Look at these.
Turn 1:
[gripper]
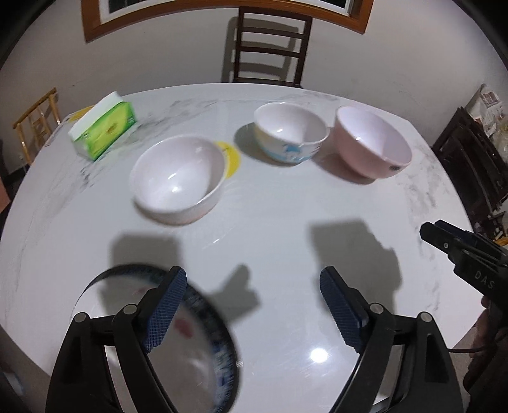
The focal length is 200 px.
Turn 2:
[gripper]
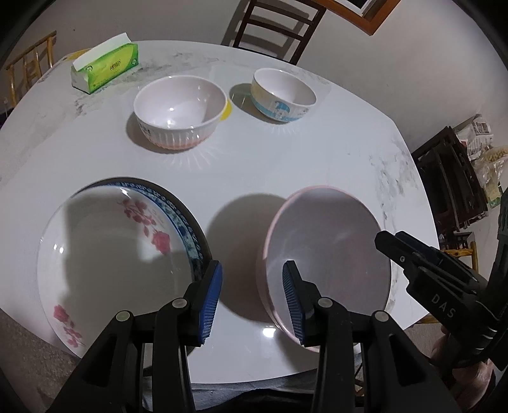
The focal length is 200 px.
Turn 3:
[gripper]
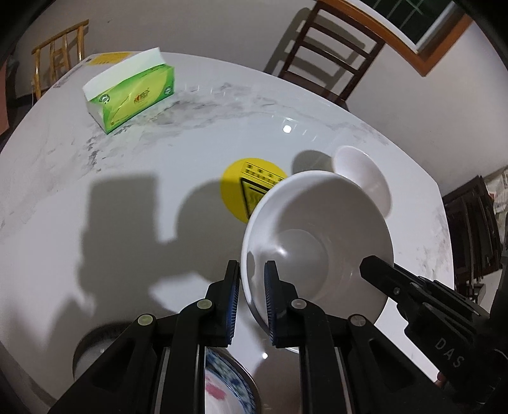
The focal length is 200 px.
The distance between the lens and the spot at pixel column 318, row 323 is 6.4cm.
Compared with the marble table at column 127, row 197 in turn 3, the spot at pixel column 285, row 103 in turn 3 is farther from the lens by 14.5cm.
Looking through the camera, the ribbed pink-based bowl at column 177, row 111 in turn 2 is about 23.9cm away.
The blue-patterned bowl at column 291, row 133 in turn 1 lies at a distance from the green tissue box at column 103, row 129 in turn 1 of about 35.8cm.
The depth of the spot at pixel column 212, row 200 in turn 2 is 22.3cm.
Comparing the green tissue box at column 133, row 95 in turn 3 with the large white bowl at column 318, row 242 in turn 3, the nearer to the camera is the large white bowl.
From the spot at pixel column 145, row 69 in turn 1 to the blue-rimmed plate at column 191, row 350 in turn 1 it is 120.7cm.
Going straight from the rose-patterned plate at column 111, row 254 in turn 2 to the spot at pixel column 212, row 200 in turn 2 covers 12.9cm.
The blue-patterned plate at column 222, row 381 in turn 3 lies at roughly 12.3cm from the camera.
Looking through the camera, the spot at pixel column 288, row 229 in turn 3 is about 15.7cm away.
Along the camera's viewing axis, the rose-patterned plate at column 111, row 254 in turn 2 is 15.8cm out.
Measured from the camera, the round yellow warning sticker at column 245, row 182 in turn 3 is 24.2cm away.
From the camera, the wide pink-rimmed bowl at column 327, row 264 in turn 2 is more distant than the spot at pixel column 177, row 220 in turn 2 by 3.8cm.
